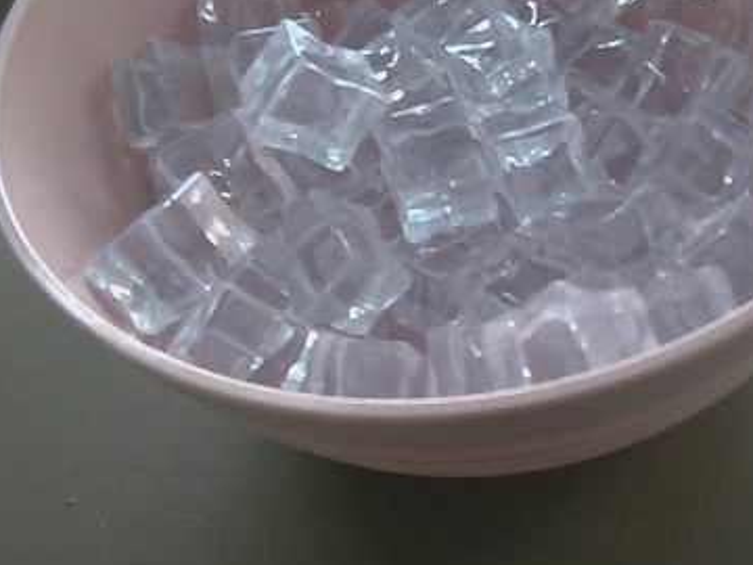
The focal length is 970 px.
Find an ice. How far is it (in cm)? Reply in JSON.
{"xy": [160, 268], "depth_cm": 20.4}
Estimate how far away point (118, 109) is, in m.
0.236
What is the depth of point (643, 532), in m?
0.230
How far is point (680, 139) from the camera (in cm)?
23.1
